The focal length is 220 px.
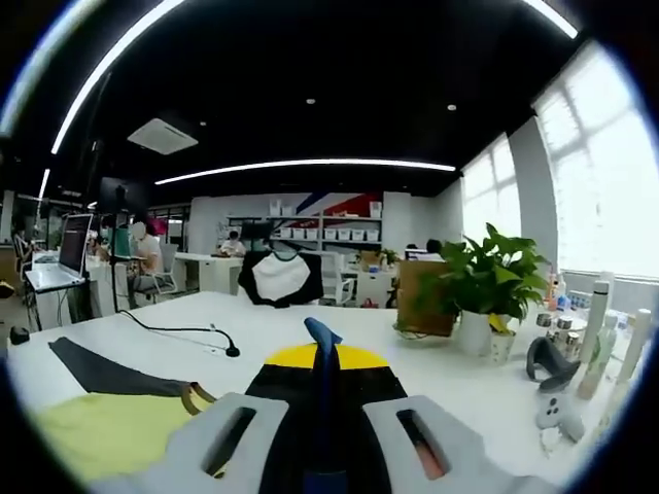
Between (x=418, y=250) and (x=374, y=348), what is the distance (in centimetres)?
283.1

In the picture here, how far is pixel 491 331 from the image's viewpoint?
40.5 centimetres

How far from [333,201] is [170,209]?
5.222 metres

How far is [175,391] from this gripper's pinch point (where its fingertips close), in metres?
0.380

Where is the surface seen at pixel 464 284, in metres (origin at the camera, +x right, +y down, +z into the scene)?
(0.351, 0.097, 0.468)

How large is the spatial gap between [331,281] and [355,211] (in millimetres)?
3138

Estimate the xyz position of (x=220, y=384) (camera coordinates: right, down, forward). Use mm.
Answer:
(-211, 274, 330)

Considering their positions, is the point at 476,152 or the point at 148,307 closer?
the point at 148,307

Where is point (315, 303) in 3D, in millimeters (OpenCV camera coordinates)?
(-57, 283, 1061)

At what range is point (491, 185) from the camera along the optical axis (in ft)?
8.137

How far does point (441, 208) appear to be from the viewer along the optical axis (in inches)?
181.17

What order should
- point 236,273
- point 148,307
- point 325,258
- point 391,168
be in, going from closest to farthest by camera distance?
point 148,307, point 325,258, point 236,273, point 391,168

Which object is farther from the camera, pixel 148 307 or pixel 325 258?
pixel 325 258

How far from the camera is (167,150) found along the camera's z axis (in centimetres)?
260.5

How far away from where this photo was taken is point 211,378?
0.342 meters

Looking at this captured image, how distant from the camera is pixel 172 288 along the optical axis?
6.593 ft

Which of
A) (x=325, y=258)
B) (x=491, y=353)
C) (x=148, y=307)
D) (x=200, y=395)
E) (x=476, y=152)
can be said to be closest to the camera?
(x=200, y=395)

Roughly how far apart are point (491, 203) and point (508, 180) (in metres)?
0.542

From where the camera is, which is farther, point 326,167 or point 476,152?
point 326,167

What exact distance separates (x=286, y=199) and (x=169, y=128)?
3591mm

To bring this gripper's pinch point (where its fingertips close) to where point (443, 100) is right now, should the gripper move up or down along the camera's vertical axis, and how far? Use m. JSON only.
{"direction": "up", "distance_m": 1.746}

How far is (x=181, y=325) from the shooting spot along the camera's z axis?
1.880ft

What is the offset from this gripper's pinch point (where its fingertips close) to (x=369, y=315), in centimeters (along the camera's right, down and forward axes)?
(17.1, 24.4, 77.0)

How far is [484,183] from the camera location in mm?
2687

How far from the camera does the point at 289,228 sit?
534.4 cm

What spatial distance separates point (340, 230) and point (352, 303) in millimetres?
2527

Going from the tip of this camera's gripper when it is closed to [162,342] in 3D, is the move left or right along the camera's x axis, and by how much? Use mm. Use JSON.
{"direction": "left", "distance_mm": 466}
